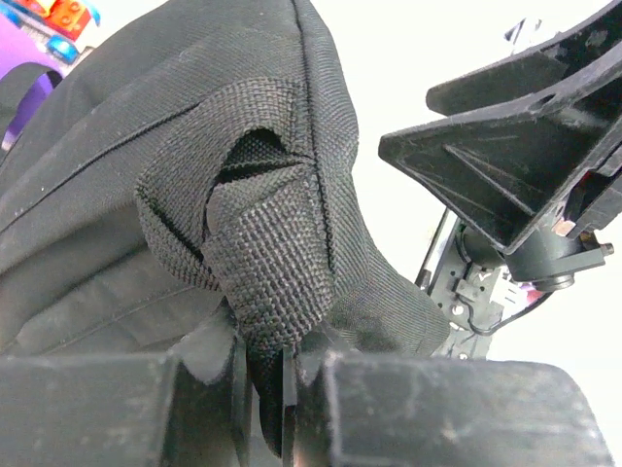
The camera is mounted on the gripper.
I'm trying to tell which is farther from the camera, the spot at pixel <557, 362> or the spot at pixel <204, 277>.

The spot at pixel <557, 362>

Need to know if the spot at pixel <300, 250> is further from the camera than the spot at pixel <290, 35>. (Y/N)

N

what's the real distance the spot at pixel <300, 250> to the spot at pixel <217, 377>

0.041m

